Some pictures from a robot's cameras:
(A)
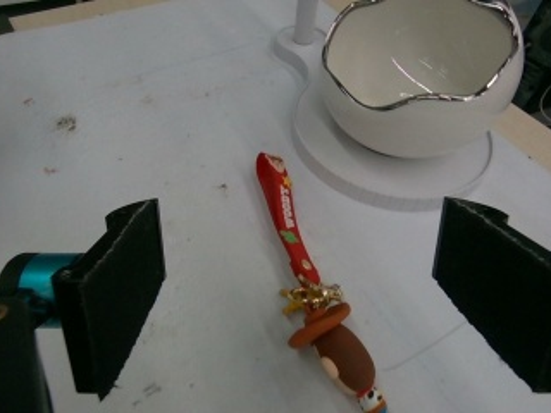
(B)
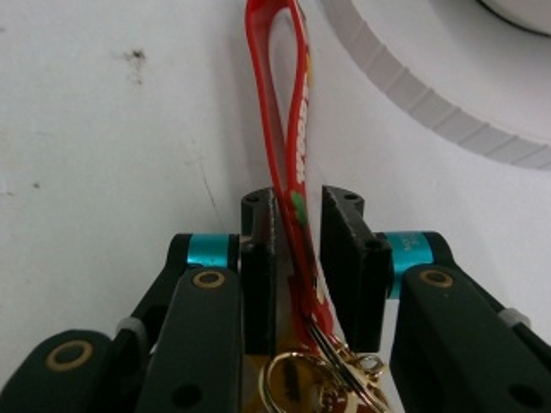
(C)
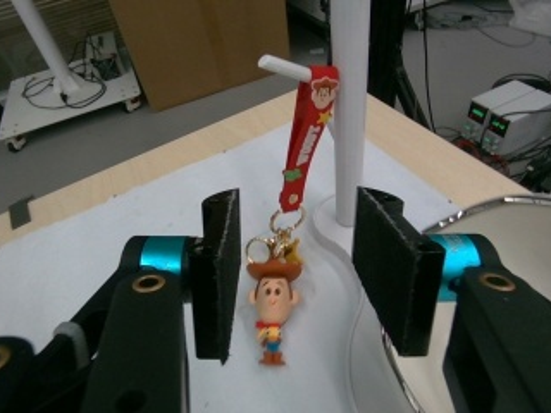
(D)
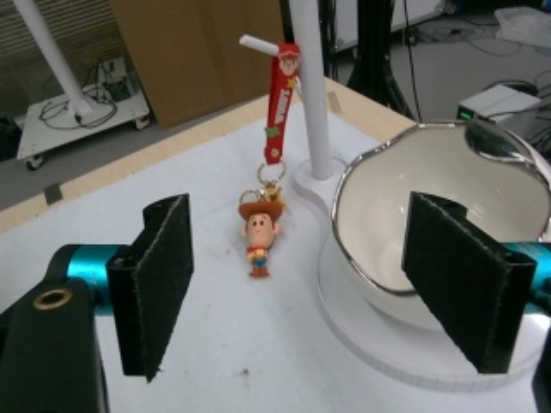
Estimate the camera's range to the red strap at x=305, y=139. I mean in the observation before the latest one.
9.5 inches

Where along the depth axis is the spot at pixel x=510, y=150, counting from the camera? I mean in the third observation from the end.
4.9 inches

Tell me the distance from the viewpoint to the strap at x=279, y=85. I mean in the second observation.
4.9 inches

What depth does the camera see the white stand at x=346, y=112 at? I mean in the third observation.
9.2 inches

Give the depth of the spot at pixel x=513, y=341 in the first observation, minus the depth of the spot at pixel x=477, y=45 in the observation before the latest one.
-70.7 inches

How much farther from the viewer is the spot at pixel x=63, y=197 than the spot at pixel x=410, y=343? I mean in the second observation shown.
1.7 inches

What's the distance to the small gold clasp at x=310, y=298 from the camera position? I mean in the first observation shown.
8.3 inches

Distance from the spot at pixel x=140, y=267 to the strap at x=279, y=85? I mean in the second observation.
2.9 inches

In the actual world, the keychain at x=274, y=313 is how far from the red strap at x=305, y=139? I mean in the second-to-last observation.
4.6 inches

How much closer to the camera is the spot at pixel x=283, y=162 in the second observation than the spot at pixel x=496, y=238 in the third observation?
3.4 inches

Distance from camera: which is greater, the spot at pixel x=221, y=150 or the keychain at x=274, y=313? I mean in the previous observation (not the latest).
the spot at pixel x=221, y=150

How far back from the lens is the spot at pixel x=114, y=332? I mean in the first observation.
2.8 inches

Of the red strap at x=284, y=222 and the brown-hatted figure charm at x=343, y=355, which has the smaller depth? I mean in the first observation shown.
the brown-hatted figure charm

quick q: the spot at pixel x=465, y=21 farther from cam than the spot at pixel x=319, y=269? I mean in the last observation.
yes

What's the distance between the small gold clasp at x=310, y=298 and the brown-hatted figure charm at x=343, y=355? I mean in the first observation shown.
1.4 inches

